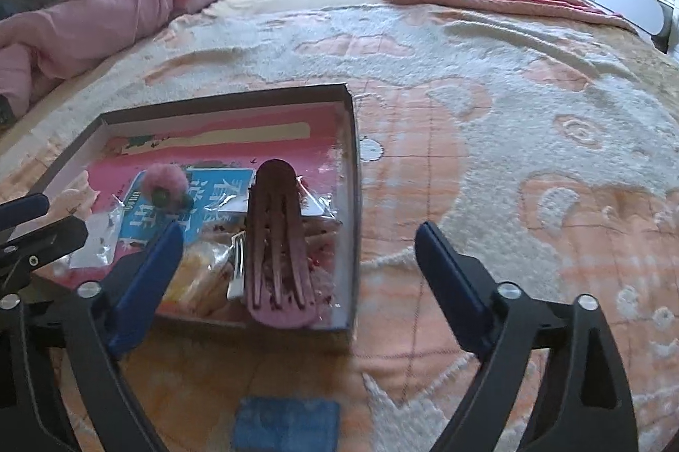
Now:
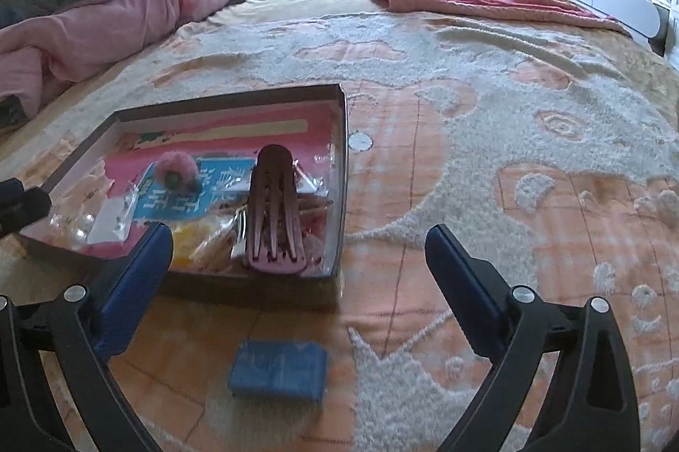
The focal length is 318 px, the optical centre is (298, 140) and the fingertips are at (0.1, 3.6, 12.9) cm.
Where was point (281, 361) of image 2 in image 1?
[289, 420]
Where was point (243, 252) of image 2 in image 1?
[242, 293]
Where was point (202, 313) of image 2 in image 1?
[198, 352]
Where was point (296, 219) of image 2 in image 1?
[302, 250]
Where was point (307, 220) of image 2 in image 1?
[313, 249]
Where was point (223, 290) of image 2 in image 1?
[220, 334]
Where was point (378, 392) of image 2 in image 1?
[396, 443]
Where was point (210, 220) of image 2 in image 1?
[202, 250]
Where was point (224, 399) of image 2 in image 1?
[227, 451]
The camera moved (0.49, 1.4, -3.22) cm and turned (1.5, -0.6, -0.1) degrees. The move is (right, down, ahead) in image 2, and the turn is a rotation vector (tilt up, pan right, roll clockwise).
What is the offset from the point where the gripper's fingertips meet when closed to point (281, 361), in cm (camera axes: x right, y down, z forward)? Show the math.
In image 1: (289, 420)
Lens distortion: too large to triangulate
Depth ≈ 12.0 cm
Right of the camera ≈ -0.8 cm
Down from the camera ≈ 10.2 cm
Offset = (right, down, depth) - fingertips = (-0.8, 10.2, 12.0) - (0.1, 3.6, 12.9) = (-0.9, 6.6, -0.9) cm
Between the fingers? no
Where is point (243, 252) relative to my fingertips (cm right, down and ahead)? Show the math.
In image 1: (242, 293)
Lens distortion: too large to triangulate
Depth ≈ 17.1 cm
Right of the camera ≈ -3.1 cm
Down from the camera ≈ 6.4 cm
Offset = (right, down, depth) - fingertips = (-3.1, 6.4, 17.1) - (0.1, 3.6, 12.9) = (-3.2, 2.8, 4.2) cm
Between the fingers? no
